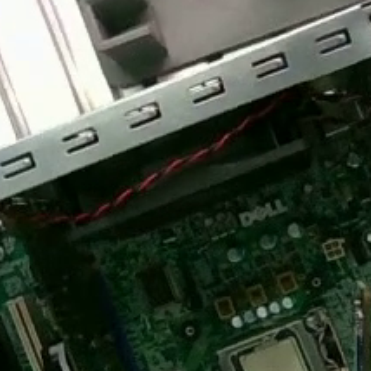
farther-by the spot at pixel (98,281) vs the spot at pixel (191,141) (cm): 14.6
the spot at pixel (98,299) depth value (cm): 37.3
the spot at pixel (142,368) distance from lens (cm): 38.6
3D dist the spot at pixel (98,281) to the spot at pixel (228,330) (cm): 7.5
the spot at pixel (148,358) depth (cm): 38.6
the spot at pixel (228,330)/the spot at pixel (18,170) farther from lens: spot at pixel (228,330)
